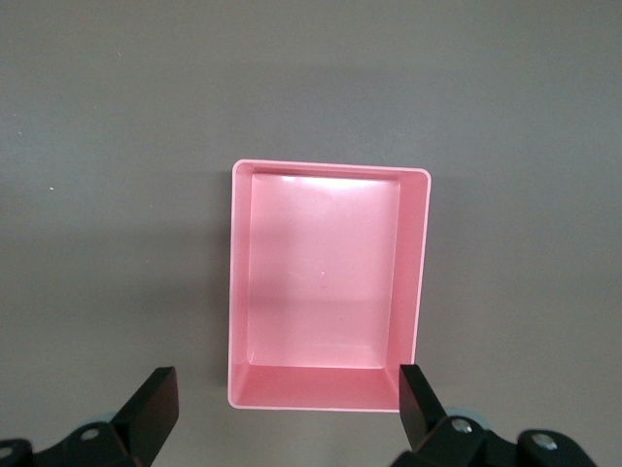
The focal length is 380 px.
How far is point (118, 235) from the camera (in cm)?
55.2
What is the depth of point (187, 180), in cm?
54.5
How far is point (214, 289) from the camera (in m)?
0.567
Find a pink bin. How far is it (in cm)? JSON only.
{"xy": [328, 389], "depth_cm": 53.4}
